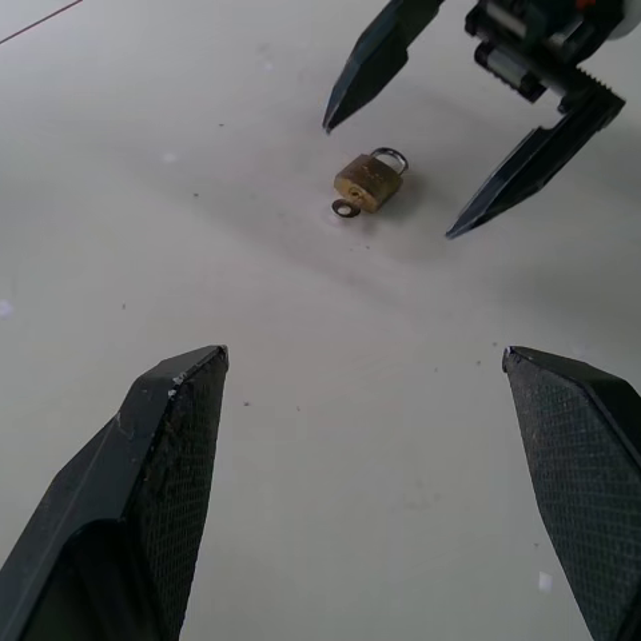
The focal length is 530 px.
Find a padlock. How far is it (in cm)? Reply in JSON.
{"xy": [371, 182], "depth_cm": 23.7}
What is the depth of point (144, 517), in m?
0.061
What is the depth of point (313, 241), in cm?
22.9
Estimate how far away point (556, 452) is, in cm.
8.1
